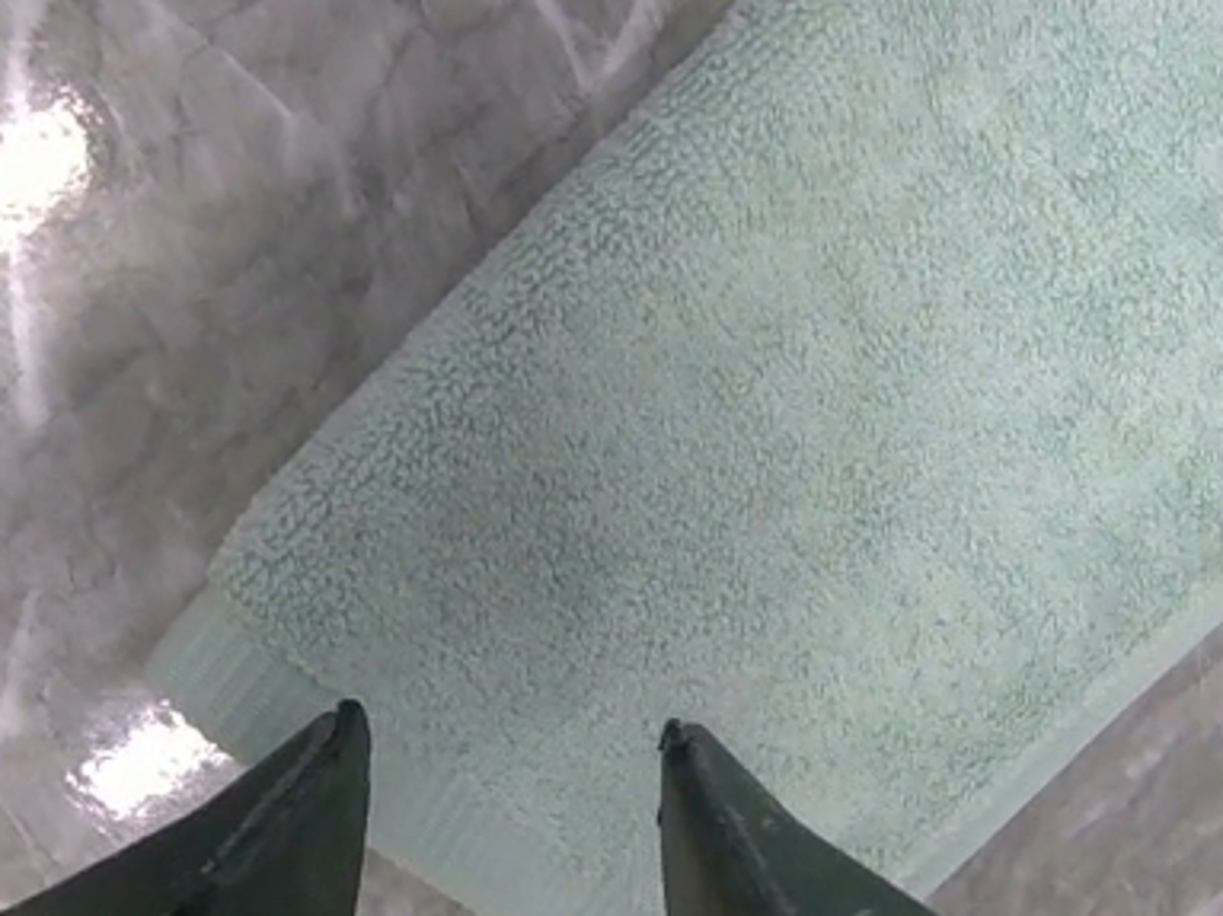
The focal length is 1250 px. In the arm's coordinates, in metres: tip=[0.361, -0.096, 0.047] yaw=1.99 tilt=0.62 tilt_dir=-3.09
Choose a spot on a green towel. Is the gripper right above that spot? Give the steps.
Green towel: at (1122, 183)
Going straight down, the gripper lands at: (463, 651)
Gap right in the picture ≈ 0.099 m
Gap up in the picture ≈ 0.065 m
Picture right, in the arm's axes = (cos(yaw), sin(yaw)) = (cos(1.99), sin(1.99)) = (-0.407, 0.913)
Picture up, in the arm's axes = (-sin(yaw), cos(yaw)) = (-0.913, -0.407)
Move = gap right * picture right + gap up * picture up = 0.099 * (-0.407, 0.913) + 0.065 * (-0.913, -0.407) = (-0.100, 0.064) m
Target = tip + move = (0.361, -0.096) + (-0.100, 0.064) = (0.261, -0.032) m
Distance to move = sqrt((-0.100)^2 + 0.064^2) = 0.119 m
Lined up (within 0.02 m)? 0.119 >= 0.02, so no
